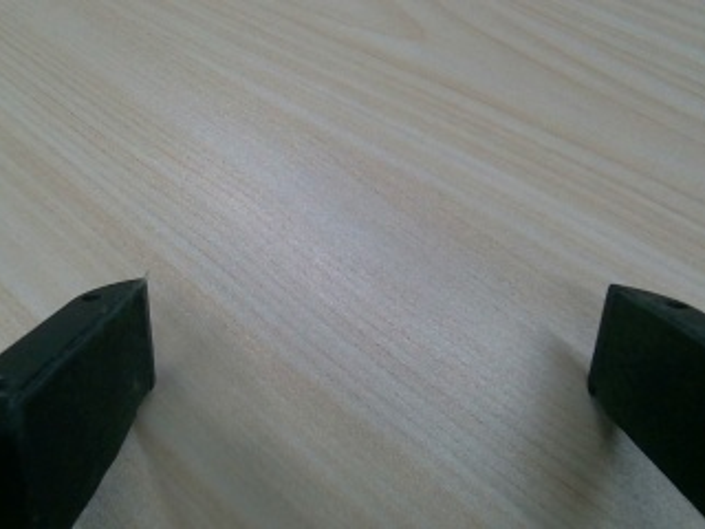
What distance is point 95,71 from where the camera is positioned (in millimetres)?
139

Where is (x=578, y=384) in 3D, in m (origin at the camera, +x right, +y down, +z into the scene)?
(0.047, 0.025, 0.102)

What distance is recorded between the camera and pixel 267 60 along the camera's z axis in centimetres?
14.4

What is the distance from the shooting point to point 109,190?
11.9 centimetres

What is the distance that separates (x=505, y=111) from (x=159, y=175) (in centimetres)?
9.7

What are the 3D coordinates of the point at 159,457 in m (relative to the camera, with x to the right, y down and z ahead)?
(-0.038, 0.038, 0.091)

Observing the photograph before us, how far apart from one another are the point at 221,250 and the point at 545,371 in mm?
77

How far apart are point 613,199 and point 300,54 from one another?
0.097 metres

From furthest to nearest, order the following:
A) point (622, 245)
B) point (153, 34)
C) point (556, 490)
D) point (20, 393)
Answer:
point (153, 34) > point (622, 245) > point (556, 490) > point (20, 393)

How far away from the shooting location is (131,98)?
0.135 metres

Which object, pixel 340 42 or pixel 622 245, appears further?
pixel 340 42

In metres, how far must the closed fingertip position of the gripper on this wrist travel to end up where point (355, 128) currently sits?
0.048

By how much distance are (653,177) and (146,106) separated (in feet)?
0.456

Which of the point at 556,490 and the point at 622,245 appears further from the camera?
the point at 622,245

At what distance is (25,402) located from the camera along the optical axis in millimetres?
49

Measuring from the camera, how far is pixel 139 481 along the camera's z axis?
0.089 m

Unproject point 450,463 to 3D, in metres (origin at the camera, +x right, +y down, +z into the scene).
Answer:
(0.019, 0.039, 0.094)

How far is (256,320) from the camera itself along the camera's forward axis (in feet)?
0.346

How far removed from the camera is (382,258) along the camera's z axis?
11.4cm

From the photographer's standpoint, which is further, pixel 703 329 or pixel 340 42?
pixel 340 42

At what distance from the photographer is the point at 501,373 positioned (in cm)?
10.3

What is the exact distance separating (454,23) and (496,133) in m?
0.047

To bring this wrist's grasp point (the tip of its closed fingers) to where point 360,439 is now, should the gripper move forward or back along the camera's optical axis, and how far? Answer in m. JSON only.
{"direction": "back", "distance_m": 0.018}

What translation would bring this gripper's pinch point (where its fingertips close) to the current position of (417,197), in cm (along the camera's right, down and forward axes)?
(1.4, -2.4, 1.0)

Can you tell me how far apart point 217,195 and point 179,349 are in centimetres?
4.1

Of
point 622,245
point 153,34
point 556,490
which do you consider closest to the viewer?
point 556,490

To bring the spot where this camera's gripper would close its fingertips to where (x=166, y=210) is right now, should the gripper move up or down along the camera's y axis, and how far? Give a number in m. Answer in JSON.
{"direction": "up", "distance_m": 0.020}
